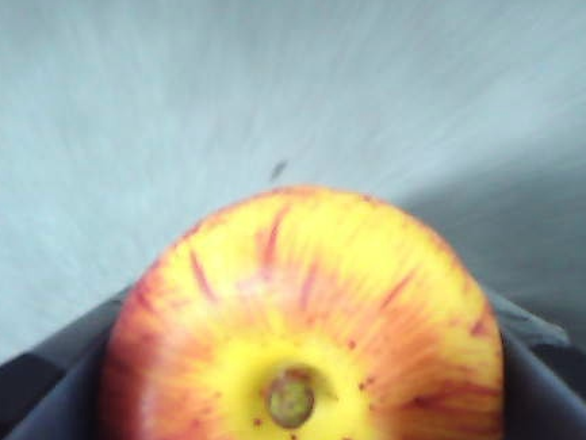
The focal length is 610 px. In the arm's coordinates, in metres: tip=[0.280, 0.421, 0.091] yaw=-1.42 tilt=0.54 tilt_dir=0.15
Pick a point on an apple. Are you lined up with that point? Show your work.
Apple: pixel (299, 349)
Going straight down, the gripper lands at: (303, 297)
Offset right in the image ≈ -0.001 m
Offset up in the image ≈ -0.006 m
Image right, in the arm's axes = (cos(yaw), sin(yaw)) = (cos(-1.42), sin(-1.42)) = (0.150, -0.989)
Image up, in the arm's axes = (-sin(yaw), cos(yaw)) = (0.989, 0.150)
Move = offset right × image right + offset up × image up = -0.001 × (0.150, -0.989) + (-0.006) × (0.989, 0.150) = (-0.006, 0.000) m
New position = tip + move = (0.280, 0.421) + (-0.006, 0.000) = (0.274, 0.421) m
Distance to move = √((-0.006)² + 0.000²) = 0.006 m
Lined up (within 0.02 m)? 0.006 < 0.02, so yes
